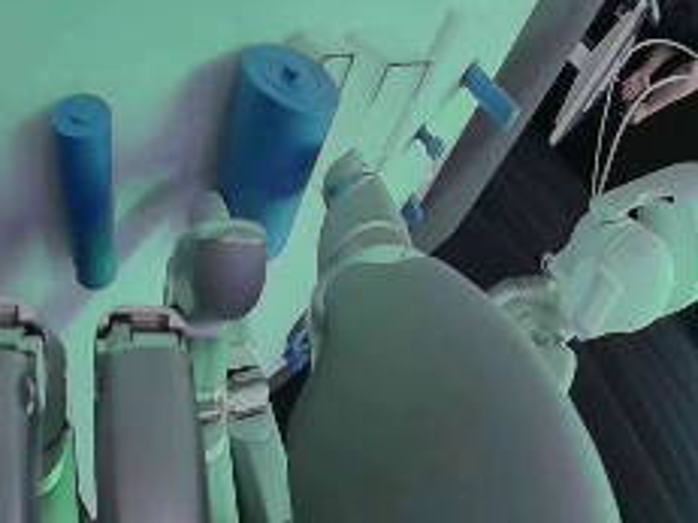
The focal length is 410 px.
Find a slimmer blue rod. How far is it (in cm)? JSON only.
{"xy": [83, 179], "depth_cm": 9.0}
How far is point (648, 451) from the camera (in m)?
1.300
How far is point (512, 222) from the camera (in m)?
1.599
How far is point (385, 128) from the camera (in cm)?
20.5
